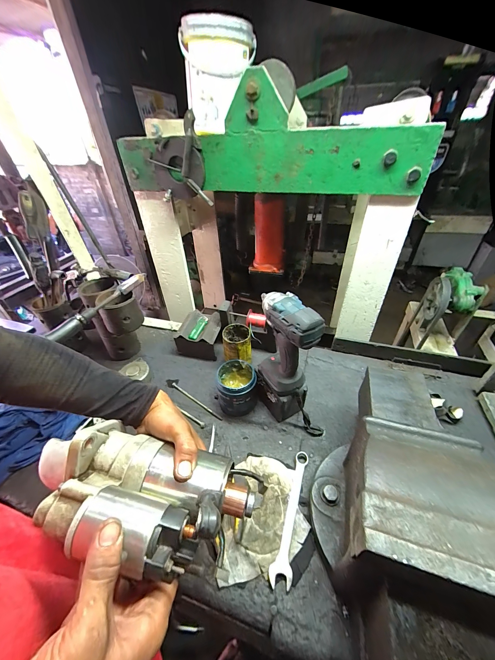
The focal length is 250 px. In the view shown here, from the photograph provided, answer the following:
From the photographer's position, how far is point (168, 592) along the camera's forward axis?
21.1cm

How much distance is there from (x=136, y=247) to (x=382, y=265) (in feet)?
6.974

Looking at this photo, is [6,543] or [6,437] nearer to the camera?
[6,543]

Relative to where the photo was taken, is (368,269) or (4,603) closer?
(4,603)

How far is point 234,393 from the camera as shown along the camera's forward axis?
0.539m

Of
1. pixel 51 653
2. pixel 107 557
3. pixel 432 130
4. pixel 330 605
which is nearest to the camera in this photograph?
pixel 51 653

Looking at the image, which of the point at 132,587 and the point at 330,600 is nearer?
the point at 132,587

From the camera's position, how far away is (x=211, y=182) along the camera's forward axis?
2.185ft

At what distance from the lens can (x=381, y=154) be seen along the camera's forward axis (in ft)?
1.686

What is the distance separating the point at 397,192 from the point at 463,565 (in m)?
0.637

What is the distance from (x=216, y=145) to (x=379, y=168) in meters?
0.373

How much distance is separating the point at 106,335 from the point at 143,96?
7.059ft

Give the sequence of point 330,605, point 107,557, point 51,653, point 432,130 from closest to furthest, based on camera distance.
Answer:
point 51,653
point 107,557
point 330,605
point 432,130

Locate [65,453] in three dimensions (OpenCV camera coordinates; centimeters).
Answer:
(-21.0, 14.3, 28.8)

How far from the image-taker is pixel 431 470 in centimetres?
25.9

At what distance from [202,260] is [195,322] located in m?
0.545

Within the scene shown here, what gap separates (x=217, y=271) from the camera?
118.5 centimetres

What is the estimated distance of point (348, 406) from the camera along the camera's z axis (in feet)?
2.023

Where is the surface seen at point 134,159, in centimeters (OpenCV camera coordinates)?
(-30.4, -46.0, 67.3)

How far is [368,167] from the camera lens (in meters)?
0.539

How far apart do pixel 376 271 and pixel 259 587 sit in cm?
71.4

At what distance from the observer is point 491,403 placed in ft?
1.878

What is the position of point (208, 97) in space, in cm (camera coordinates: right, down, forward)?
(-9.2, -54.6, 58.5)
